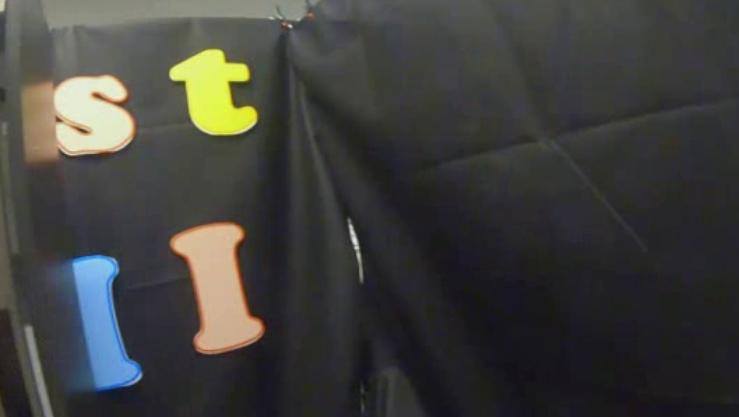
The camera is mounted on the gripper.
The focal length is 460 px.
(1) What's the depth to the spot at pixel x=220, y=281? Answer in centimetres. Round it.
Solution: Its depth is about 93 cm.
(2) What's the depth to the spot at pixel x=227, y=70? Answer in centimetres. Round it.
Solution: Its depth is about 107 cm.
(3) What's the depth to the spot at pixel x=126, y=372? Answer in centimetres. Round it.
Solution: Its depth is about 72 cm.
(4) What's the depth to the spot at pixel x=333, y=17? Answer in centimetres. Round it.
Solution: Its depth is about 100 cm.
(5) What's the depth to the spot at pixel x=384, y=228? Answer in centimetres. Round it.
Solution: Its depth is about 93 cm.
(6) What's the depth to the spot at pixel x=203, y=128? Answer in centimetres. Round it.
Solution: Its depth is about 100 cm.
